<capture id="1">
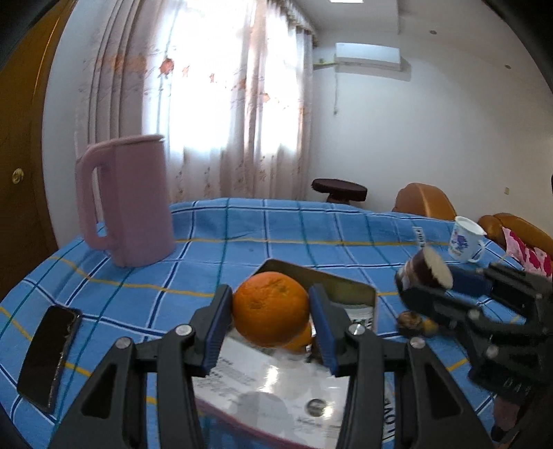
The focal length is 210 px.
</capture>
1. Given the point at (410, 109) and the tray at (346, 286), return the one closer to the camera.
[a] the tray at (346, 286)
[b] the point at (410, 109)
a
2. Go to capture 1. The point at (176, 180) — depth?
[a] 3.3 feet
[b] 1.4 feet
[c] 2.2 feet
a
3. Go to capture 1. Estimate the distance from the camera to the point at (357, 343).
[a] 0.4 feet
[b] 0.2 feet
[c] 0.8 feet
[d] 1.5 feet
b
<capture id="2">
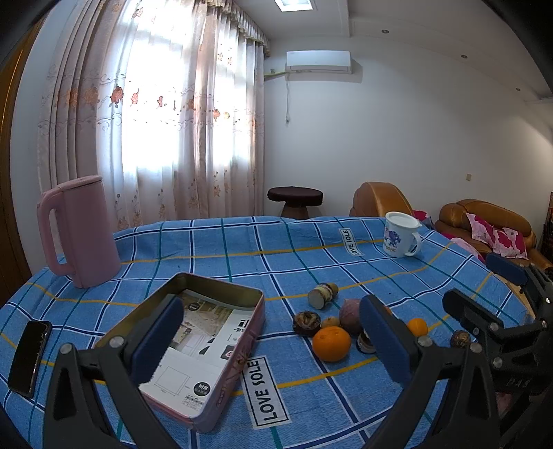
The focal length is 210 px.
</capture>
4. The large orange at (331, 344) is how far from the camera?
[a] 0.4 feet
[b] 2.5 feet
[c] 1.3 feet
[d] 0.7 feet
d
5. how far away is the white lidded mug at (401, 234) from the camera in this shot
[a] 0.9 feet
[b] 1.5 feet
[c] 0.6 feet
b
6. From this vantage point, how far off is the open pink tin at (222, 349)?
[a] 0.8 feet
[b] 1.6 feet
a
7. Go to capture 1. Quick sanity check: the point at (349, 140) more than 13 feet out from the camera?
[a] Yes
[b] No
b
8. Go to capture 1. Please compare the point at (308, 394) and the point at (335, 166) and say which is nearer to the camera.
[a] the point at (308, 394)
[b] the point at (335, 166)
a
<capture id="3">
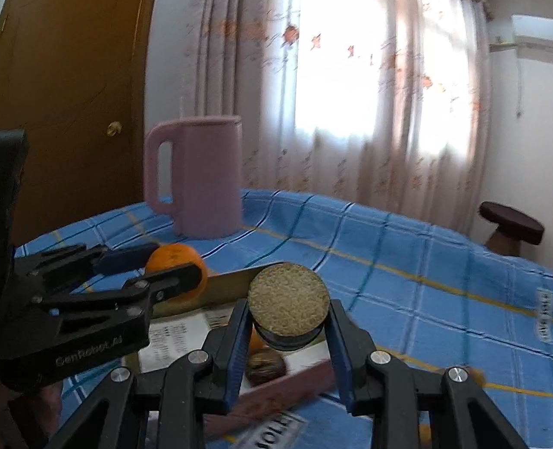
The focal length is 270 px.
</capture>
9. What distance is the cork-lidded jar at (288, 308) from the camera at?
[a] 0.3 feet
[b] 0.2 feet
a
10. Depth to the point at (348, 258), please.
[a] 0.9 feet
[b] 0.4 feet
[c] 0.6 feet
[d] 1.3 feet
d
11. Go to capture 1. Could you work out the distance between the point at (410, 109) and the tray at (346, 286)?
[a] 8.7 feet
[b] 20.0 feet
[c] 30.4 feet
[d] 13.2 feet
a
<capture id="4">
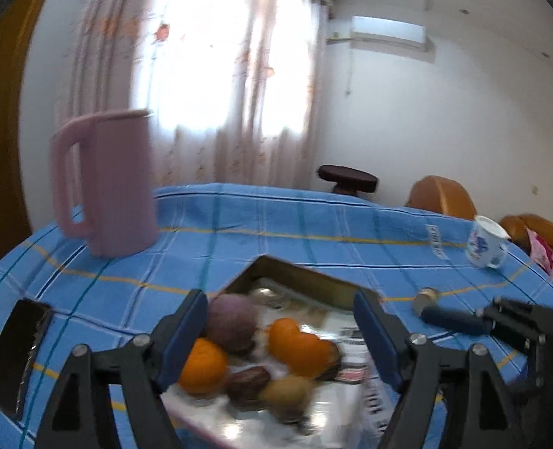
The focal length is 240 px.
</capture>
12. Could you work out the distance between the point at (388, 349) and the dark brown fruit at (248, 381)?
0.4 feet.
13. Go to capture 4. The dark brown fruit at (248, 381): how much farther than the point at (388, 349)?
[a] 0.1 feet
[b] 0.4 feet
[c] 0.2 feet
c
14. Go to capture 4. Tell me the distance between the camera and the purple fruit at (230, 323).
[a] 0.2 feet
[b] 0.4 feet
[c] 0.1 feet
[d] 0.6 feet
d
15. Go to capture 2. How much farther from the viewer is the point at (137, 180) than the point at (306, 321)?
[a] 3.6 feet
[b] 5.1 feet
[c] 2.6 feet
c
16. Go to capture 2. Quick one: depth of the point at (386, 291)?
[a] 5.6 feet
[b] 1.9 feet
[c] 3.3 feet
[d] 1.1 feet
d
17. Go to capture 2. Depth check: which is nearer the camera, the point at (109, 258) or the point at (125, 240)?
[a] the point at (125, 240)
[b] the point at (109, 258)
b
